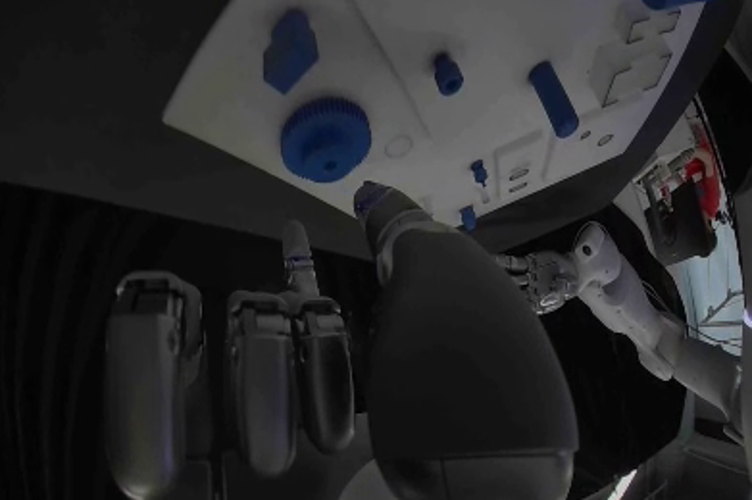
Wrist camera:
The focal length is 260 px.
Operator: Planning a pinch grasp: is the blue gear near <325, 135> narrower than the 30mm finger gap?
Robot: No
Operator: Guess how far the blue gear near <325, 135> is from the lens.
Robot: 153mm
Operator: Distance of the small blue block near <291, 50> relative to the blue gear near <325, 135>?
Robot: 67mm
